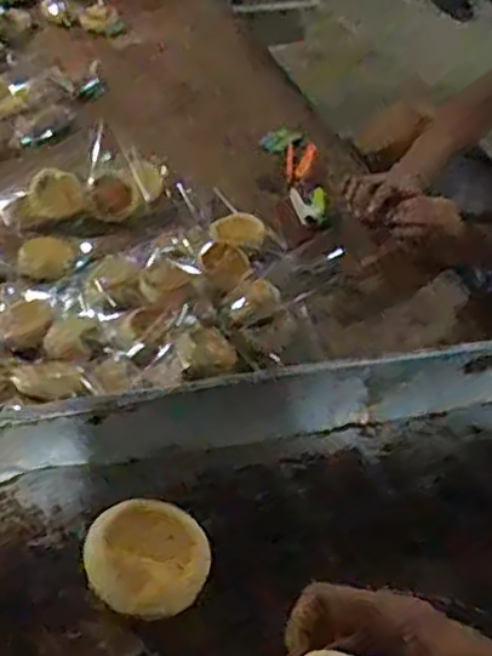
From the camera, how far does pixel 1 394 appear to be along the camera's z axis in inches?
35.66

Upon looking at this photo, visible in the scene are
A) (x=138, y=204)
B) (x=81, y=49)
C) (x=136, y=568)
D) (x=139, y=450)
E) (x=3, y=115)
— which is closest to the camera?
(x=136, y=568)

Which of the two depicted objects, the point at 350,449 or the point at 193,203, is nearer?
the point at 350,449

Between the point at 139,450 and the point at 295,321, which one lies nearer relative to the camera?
the point at 139,450

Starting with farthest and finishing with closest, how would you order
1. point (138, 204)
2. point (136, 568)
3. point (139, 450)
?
1. point (138, 204)
2. point (139, 450)
3. point (136, 568)

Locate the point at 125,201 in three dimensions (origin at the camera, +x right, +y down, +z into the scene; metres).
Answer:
(-0.177, -0.181, 1.189)

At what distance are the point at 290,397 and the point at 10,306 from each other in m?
0.59

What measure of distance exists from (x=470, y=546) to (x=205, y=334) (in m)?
0.48

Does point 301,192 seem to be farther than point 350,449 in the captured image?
Yes

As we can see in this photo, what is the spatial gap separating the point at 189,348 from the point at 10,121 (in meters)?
0.67

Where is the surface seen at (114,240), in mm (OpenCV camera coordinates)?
(-186, -121, 1143)

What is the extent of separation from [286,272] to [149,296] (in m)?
0.20

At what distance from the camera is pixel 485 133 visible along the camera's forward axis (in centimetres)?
146.6

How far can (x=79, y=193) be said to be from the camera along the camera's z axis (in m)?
1.20

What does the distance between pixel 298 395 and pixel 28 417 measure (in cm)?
19.5

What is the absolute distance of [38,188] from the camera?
1201 millimetres

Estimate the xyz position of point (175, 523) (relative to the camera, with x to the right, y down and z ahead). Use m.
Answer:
(-0.045, 0.125, 0.502)

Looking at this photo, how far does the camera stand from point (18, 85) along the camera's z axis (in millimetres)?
1425

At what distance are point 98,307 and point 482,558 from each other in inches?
24.53

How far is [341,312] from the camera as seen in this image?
1.07 m

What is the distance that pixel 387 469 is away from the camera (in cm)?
59.0

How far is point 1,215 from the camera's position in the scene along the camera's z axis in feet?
3.93

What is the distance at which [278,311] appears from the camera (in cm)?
103.3
